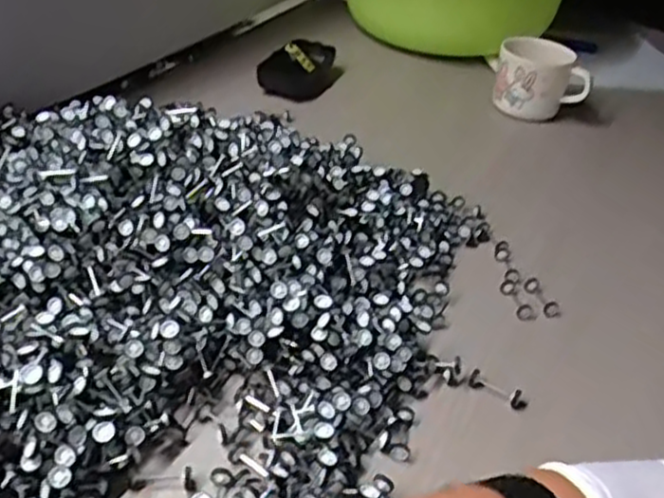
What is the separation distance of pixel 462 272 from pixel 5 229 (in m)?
0.296

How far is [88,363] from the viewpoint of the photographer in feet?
1.243

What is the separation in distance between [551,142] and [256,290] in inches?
16.98

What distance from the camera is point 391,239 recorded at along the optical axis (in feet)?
1.671

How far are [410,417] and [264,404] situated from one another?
0.256ft

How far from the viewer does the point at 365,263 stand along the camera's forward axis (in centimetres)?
47.7

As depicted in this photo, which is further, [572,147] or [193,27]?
[193,27]

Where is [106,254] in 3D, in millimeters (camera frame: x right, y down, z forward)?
(-132, 3, 446)

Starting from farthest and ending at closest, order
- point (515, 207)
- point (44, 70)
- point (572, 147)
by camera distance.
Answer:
point (44, 70), point (515, 207), point (572, 147)

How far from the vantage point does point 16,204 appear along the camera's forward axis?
0.471 metres

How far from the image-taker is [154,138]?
0.490m

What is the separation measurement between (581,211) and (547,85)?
0.595 feet

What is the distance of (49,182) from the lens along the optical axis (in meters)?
0.473

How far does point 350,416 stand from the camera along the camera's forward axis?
39.1 centimetres

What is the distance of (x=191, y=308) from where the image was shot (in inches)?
16.80

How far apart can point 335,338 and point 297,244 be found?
0.064m

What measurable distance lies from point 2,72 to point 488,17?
851 millimetres

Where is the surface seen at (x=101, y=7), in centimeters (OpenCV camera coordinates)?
(-35.1, -36.8, 114.8)

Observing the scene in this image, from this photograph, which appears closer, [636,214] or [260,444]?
[260,444]

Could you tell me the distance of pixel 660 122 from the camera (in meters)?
0.835

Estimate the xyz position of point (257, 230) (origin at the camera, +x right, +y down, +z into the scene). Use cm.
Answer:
(-4.4, -1.1, 44.5)

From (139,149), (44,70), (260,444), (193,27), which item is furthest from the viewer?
(44,70)

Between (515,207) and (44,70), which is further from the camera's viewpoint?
(44,70)
